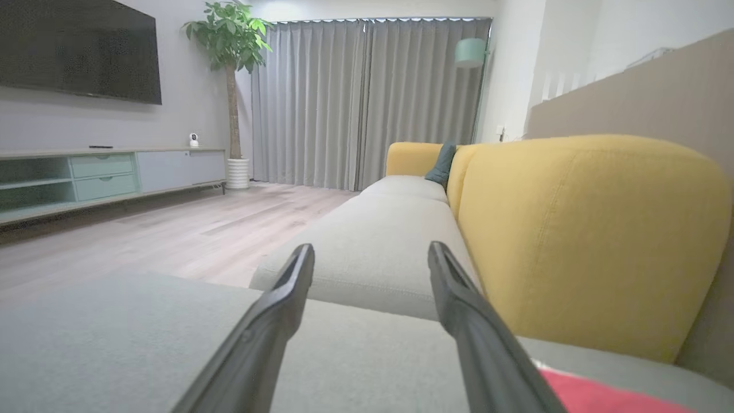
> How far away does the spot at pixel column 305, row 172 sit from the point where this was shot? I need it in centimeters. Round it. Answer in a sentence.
The camera sees the spot at pixel column 305, row 172 at a depth of 398 centimeters.
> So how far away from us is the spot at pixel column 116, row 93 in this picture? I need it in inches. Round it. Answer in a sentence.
The distance from the camera to the spot at pixel column 116, row 93 is 83 inches.
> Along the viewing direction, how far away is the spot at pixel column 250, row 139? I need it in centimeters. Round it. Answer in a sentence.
In this image, the depth of the spot at pixel column 250, row 139 is roughly 394 centimeters.
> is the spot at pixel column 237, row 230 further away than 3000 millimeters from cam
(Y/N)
N
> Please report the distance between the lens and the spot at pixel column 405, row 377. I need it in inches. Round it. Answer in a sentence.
Looking through the camera, the spot at pixel column 405, row 377 is about 12 inches away.
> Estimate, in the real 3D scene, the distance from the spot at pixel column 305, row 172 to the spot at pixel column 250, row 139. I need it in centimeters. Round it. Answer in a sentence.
Between the spot at pixel column 305, row 172 and the spot at pixel column 250, row 139, the distance is 89 centimeters.
